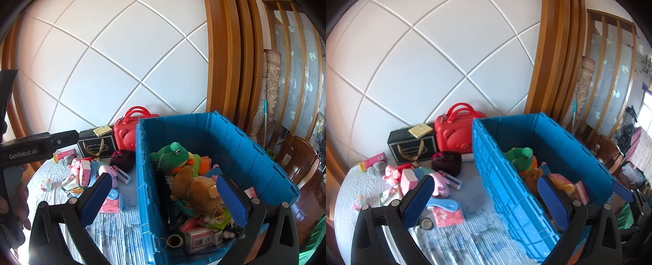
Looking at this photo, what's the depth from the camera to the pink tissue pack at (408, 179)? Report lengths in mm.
419mm
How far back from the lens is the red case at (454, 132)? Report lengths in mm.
620mm
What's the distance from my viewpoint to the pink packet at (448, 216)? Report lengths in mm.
413mm
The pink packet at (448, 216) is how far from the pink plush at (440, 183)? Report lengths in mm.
140mm
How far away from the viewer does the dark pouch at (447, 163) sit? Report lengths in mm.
601mm
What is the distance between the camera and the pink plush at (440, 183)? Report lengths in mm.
471mm
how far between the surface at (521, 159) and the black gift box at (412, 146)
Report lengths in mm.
545mm
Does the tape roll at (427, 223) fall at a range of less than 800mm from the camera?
Yes
